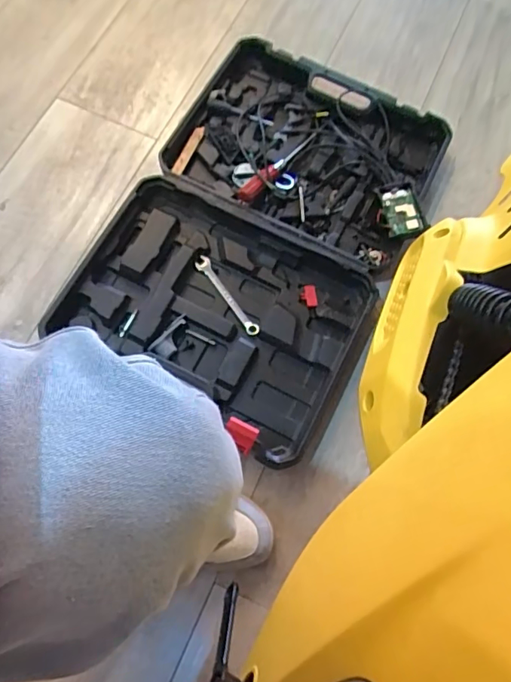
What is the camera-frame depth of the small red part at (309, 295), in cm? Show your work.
Edge pixels: (308, 284), (308, 309)
Actual size across the view: about 3.8 cm
Size in pixels = 309 - 284 = 25 px
Focal length: about 520 px
Depth = focal length * actual size / size in pixels = 520 * 3.8 / 25 = 79.0 cm
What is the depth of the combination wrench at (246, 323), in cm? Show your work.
Edge pixels: (197, 257), (256, 336)
Actual size across the view: about 15.3 cm
Size in pixels = sqrt((256 - 197)^2 + (336 - 257)^2) = 99 px
Depth = focal length * actual size / size in pixels = 520 * 15.3 / 99 = 80.4 cm
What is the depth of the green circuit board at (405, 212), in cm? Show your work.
Edge pixels: (393, 188), (409, 236)
Actual size across the view: about 8.0 cm
Size in pixels = sqrt((409 - 393)^2 + (236 - 188)^2) = 51 px
Depth = focal length * actual size / size in pixels = 520 * 8.0 / 51 = 81.6 cm
